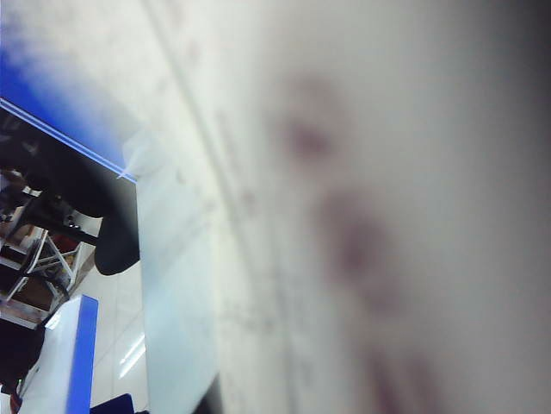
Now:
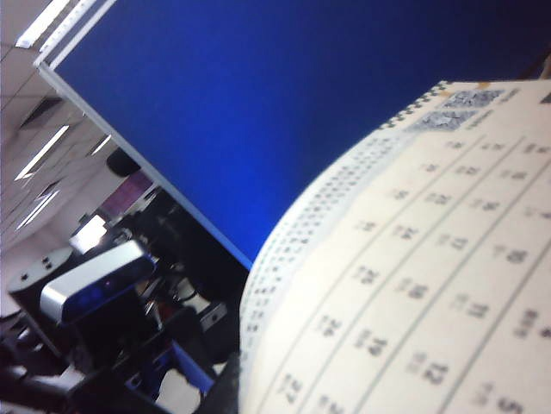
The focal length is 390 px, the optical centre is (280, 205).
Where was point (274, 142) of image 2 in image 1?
out of view
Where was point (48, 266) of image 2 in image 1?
out of view
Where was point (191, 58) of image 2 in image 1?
out of view
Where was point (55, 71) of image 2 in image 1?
out of view
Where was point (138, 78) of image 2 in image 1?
out of view
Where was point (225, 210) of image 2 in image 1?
[17, 80]
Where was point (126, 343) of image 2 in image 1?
out of view
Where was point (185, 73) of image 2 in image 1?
out of view
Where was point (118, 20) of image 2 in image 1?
out of view
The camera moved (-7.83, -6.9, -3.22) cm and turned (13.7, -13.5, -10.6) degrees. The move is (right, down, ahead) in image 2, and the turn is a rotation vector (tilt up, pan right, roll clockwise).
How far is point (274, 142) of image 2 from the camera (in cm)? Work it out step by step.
Match in image 1: out of view, so can't triangulate
Depth ≈ 51.0 cm
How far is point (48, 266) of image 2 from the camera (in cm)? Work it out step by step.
Match in image 1: out of view, so can't triangulate
Depth ≈ 27.7 cm
